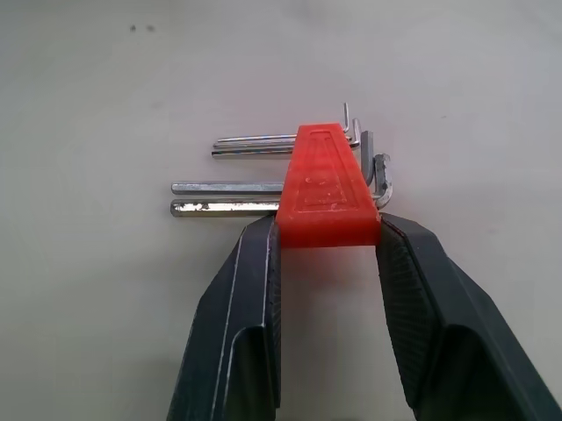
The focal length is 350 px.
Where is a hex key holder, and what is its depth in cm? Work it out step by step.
Pixel: (327, 188)
Edges: (284, 187), (365, 183)
Size in pixels = sqrt((365 - 284)**2 + (187 - 183)**2) = 81 px
True size ~ 2.3 cm
Depth = focal length * true size / size in pixels = 350 * 2.3 / 81 = 9.9 cm
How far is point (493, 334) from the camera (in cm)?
5.7
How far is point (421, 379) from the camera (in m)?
0.063
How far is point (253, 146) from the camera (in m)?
0.128
